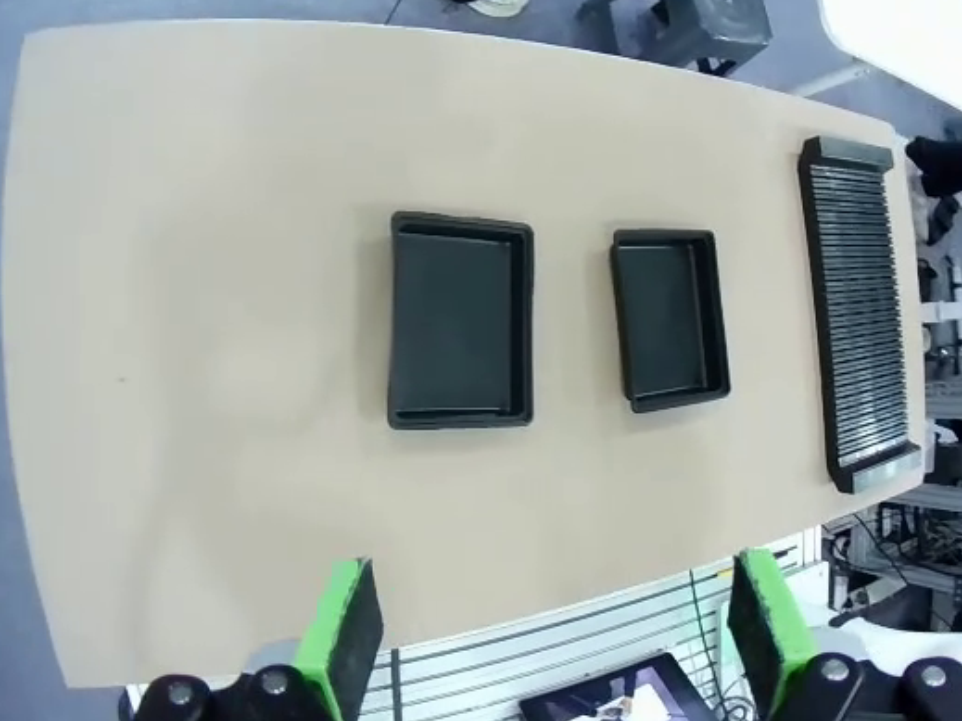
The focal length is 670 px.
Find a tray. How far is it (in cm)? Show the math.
Pixel: (462, 358)
Edges: (460, 219), (460, 427)
Size in the image = 427 - 219 = 208 px
True size ≈ 18.8 cm
Depth = focal length × true size / size in the image = 670 × 18.8 / 208 = 60.6 cm
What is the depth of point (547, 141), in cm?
66.3
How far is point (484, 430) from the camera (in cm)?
63.4
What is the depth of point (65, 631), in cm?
44.3
